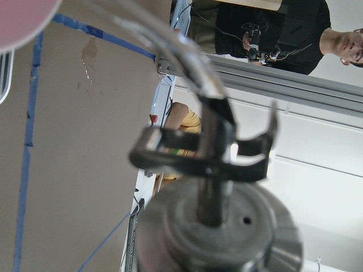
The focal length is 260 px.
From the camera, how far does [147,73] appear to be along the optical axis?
0.56 meters

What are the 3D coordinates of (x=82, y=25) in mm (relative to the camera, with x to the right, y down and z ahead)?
(-115, -126, 300)

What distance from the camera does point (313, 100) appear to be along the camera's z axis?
54.8cm

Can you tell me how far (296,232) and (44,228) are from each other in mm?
300

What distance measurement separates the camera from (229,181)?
0.477 ft

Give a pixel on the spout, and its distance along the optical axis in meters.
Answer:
(210, 108), 0.137 meters

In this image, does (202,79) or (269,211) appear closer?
(202,79)

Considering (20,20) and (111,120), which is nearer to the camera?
(20,20)

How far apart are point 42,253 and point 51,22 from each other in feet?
0.92

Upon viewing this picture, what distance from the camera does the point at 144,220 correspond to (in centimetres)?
17.5

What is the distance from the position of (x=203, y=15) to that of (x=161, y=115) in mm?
767

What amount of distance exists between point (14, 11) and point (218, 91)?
0.304 ft

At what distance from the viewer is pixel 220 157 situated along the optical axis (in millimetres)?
140

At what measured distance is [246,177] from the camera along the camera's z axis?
0.14 m

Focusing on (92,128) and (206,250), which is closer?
(206,250)

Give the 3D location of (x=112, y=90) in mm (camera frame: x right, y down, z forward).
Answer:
(-111, -72, 420)

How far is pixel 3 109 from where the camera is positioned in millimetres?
224

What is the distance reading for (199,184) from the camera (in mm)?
153
